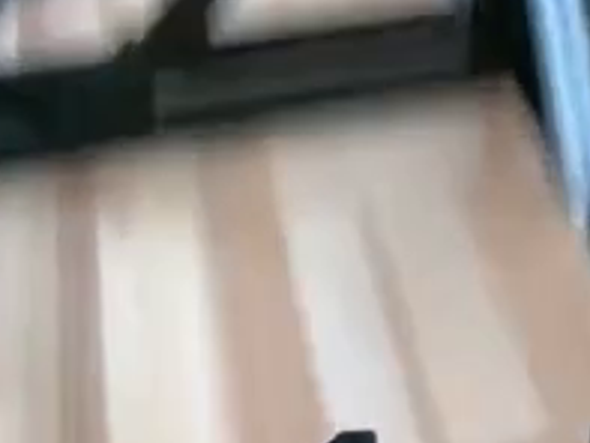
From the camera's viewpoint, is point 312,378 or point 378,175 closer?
point 312,378

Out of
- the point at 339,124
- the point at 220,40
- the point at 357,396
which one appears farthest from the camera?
the point at 220,40

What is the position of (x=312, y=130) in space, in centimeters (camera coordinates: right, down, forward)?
(1.1, -5.0, 54.6)

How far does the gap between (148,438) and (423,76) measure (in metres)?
0.26

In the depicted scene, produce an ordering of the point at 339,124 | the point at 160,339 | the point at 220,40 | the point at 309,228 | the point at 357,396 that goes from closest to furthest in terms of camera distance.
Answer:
the point at 357,396 → the point at 160,339 → the point at 309,228 → the point at 339,124 → the point at 220,40

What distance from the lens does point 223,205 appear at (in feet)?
1.66

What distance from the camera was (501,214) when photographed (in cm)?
48.2

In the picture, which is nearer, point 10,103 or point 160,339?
point 160,339

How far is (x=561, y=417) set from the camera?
0.39 meters

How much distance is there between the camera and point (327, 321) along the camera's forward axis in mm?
444

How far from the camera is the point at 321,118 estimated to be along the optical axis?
0.55m

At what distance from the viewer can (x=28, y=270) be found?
19.16 inches

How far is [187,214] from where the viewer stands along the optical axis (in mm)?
506

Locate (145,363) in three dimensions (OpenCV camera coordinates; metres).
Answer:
(-0.066, 0.064, 0.437)

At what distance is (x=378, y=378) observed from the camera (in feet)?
1.36

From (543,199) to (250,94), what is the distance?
0.565ft

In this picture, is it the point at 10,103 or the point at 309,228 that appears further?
the point at 10,103

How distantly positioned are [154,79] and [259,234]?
12.1 centimetres

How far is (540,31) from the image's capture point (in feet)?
1.62

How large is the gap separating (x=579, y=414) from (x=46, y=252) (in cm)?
26.9

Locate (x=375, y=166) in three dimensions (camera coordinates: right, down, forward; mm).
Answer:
(44, -29, 517)

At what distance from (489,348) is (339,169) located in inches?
5.58

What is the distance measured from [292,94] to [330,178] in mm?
61
